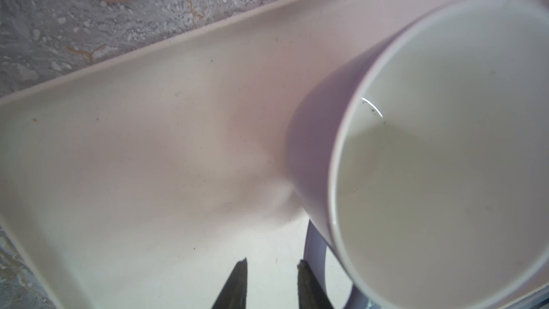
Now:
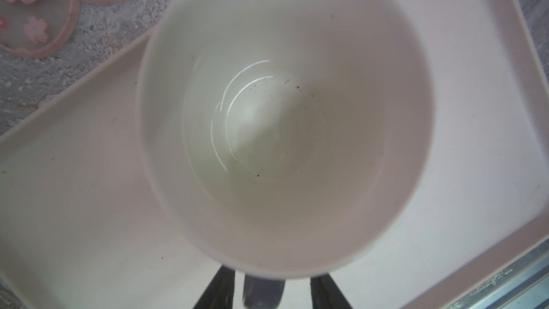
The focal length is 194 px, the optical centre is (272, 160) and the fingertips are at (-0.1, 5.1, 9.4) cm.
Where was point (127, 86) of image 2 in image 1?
[201, 62]
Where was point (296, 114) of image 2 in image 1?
[366, 137]
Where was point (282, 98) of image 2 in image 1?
[359, 122]
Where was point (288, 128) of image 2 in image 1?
[355, 149]
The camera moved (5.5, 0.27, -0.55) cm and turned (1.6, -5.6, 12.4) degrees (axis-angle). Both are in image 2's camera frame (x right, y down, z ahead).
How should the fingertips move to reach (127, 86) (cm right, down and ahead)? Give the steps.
Same point in image 1: (201, 62)
Lens distortion: small
With the camera's turn undone = (201, 62) rotated by (-1.6, 5.6, -12.4) degrees = (205, 87)
Disparity in x = 205 - 127 = 78 px
Pixels from centre = 205 - 272 = -67 px
Depth = (focal length × move right - pixels from centre × move ahead) / disparity = (194 × 5.5 - (-67) × (-0.55)) / 78 = (1067 - 36.85) / 78 = 1030.15 / 78 = 13.2 cm
Right of the camera ≈ -9.9 cm
Down from the camera ≈ -4.7 cm
Offset = (right, down, depth) - fingertips = (-9.9, -4.7, 13.2) - (-0.1, 5.1, 9.4) = (-9.8, -9.8, 3.8) cm
Would closing now pinch that exact spot? no
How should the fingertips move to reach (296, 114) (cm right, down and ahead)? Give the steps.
Same point in image 1: (366, 137)
Lens distortion: small
With the camera's turn undone = (366, 137) rotated by (-1.6, 5.6, -12.4) degrees = (383, 119)
Disparity in x = 383 - 296 = 87 px
Pixels from centre = 383 - 272 = 111 px
Depth = (focal length × move right - pixels from centre × move ahead) / disparity = (194 × 5.5 - 111 × (-0.55)) / 87 = (1067 - (-61.05)) / 87 = 1128.05 / 87 = 13.0 cm
Right of the camera ≈ 1.6 cm
Down from the camera ≈ -2.9 cm
Offset = (right, down, depth) - fingertips = (1.6, -2.9, 13.0) - (-0.1, 5.1, 9.4) = (1.7, -8.0, 3.6) cm
Would closing now pinch that exact spot? no
